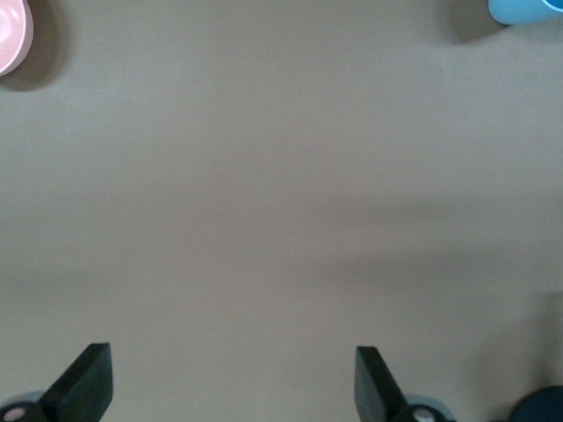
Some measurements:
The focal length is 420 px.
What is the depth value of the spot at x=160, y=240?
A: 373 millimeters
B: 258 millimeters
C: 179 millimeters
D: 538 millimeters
D
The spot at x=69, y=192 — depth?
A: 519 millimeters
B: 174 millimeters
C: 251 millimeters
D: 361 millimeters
A
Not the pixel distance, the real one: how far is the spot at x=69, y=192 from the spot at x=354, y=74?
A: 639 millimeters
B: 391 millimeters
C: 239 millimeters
B
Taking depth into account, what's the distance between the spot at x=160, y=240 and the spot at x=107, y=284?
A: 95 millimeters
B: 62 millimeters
A
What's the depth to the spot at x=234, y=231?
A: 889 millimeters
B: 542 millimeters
B
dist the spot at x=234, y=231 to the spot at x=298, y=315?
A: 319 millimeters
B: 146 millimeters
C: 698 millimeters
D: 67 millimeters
B
